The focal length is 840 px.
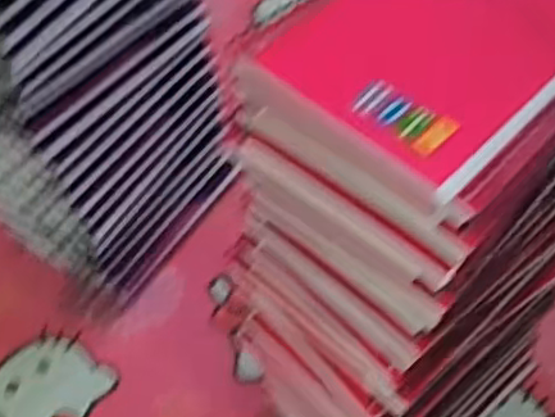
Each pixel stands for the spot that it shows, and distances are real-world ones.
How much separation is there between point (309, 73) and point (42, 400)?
330 millimetres

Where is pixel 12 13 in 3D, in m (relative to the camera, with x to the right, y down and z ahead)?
(-0.111, -0.082, 0.374)

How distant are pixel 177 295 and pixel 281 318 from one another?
0.617ft

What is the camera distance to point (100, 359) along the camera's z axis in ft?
1.705

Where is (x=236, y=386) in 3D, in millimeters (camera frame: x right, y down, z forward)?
(-23, 106, 502)

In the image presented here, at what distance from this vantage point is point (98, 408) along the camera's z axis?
19.74 inches

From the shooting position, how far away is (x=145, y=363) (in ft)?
1.696

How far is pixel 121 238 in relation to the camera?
1.702 feet

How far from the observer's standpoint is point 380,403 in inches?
13.23

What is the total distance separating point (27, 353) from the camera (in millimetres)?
526

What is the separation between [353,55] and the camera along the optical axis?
25.8 centimetres

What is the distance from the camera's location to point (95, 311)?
536 millimetres

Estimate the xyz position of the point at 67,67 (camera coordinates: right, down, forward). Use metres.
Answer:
(-0.102, -0.069, 0.429)

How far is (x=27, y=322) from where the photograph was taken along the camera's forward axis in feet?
1.760

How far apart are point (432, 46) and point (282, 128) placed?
0.054 metres

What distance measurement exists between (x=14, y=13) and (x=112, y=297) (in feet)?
0.706
